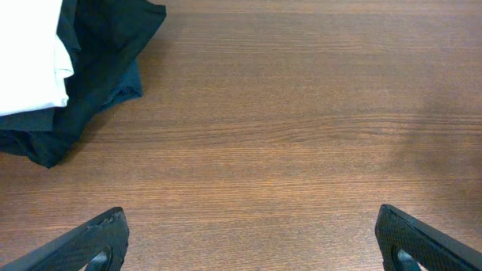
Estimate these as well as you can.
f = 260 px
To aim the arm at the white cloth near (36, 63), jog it 233 millimeters to the left and 15 millimeters up.
